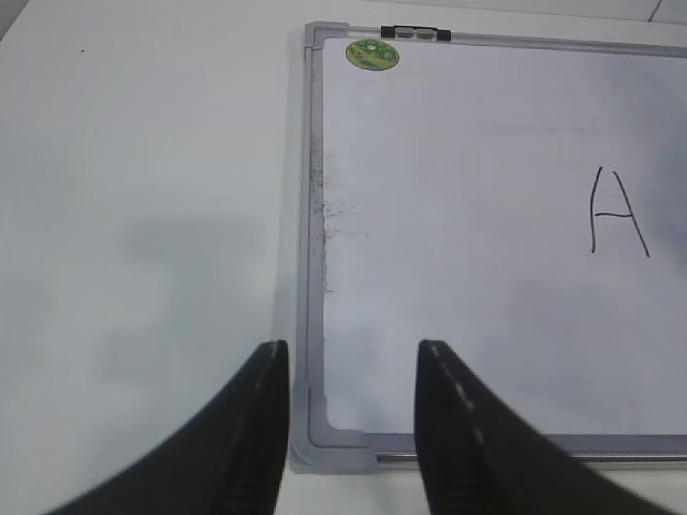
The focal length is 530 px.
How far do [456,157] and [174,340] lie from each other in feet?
0.885

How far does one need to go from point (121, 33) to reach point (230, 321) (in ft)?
1.146

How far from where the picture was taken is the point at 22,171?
406 millimetres

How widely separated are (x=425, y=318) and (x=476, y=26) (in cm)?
38.6

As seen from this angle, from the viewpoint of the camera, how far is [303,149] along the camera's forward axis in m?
0.443

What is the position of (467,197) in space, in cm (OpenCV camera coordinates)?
(9.9, -3.4, 42.2)

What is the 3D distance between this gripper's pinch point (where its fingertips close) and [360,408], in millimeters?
202

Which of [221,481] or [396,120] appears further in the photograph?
[396,120]

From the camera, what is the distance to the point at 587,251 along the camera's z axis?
0.397 meters

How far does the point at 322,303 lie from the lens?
0.353 meters

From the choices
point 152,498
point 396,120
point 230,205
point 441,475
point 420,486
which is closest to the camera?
point 152,498

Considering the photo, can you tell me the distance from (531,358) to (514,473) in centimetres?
29.0

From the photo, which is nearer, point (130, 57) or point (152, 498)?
point (152, 498)

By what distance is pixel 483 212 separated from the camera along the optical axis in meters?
0.413

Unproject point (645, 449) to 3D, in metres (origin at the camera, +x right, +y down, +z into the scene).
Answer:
(0.175, 0.121, 0.309)

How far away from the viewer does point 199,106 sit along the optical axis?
469 mm

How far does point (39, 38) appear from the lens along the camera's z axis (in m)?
0.513

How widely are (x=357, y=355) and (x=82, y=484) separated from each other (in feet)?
0.538

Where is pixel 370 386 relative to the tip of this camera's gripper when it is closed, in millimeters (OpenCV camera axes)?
(14, 57, 199)

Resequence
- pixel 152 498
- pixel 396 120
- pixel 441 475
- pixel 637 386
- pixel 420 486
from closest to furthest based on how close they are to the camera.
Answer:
pixel 152 498 < pixel 441 475 < pixel 420 486 < pixel 637 386 < pixel 396 120

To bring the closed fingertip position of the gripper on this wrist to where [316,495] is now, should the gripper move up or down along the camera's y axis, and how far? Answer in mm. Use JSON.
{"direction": "down", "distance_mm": 103}

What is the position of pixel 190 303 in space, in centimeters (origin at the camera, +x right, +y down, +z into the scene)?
(-10.1, 4.1, 34.7)

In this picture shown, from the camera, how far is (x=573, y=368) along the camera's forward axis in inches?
13.29

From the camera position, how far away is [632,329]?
358 millimetres

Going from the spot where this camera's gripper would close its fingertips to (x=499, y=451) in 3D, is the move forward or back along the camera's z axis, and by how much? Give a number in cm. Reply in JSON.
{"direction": "back", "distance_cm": 4.6}

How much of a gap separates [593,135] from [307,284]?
0.304 m
